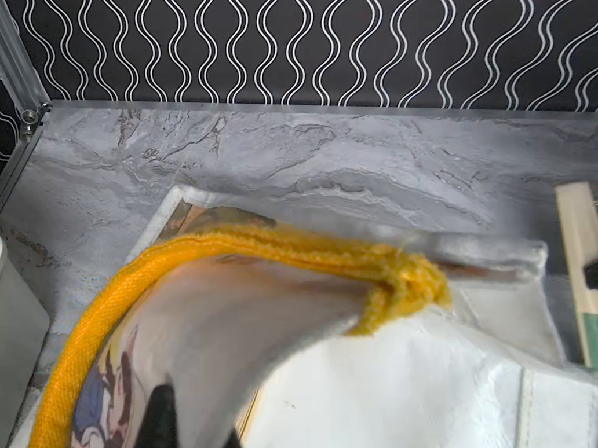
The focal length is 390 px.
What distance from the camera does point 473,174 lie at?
519 millimetres

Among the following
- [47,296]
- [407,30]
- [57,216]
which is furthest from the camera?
[407,30]

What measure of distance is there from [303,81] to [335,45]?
6.0 cm

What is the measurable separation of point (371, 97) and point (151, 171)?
31.9cm

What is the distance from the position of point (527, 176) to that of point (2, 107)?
676 mm

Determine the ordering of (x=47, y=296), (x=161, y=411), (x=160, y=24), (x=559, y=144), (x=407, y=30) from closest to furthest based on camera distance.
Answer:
(x=161, y=411) → (x=47, y=296) → (x=160, y=24) → (x=407, y=30) → (x=559, y=144)

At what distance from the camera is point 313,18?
485 mm

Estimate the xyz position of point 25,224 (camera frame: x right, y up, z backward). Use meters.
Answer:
(-0.321, -0.004, -0.397)

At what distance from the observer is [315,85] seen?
55.6cm

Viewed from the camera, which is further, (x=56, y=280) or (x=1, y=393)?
(x=56, y=280)

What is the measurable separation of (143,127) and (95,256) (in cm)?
19.8

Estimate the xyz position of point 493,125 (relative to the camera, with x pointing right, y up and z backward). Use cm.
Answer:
(23.0, 11.8, -56.0)

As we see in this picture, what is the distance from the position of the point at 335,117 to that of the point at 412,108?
0.348ft

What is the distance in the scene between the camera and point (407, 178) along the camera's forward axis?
1.652 ft

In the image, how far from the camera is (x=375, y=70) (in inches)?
21.42

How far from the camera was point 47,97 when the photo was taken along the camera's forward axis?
20.74 inches

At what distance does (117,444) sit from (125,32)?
0.514m

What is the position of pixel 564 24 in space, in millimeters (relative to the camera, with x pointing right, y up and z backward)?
(288, 215, -520)

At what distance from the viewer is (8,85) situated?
46.2 cm

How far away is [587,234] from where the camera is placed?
15.67 inches

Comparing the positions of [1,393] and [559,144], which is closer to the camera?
[1,393]

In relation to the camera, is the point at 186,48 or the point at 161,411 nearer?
the point at 161,411

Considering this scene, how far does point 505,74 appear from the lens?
0.564 metres
